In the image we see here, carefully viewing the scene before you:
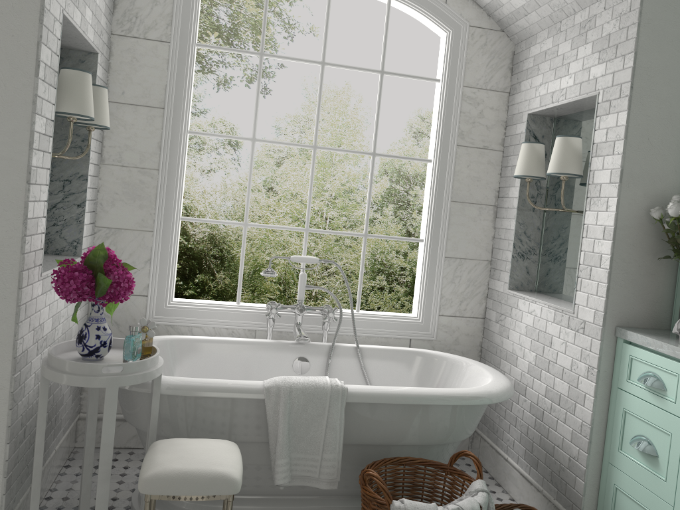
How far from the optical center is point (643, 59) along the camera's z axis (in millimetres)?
2696

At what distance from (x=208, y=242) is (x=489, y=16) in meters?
5.75

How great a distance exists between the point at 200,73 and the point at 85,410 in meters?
5.95

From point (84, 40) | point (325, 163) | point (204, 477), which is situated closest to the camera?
point (204, 477)

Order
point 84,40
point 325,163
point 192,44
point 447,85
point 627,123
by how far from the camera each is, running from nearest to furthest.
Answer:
point 627,123
point 84,40
point 192,44
point 447,85
point 325,163

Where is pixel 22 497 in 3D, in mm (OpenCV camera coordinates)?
(-1348, 1134, 2501)

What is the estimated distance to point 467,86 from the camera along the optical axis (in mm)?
3810

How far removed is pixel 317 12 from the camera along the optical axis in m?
8.66

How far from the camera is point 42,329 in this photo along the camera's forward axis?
101 inches

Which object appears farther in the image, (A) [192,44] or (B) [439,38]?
(B) [439,38]

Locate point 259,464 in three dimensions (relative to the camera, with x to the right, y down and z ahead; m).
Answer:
(-0.37, 1.08, 2.71)

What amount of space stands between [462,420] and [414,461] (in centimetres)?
36

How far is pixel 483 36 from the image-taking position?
381cm

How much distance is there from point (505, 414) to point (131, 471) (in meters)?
2.18

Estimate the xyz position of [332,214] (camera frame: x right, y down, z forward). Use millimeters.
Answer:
(-115, -233, 8871)

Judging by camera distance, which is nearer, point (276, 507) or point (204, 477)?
point (204, 477)

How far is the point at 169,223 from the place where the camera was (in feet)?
11.5

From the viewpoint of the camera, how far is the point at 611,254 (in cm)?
272

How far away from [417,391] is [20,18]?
224 centimetres

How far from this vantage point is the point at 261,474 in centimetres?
273

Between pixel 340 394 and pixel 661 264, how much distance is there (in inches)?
64.0

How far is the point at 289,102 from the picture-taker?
8.66 metres

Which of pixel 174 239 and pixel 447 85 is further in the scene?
pixel 447 85
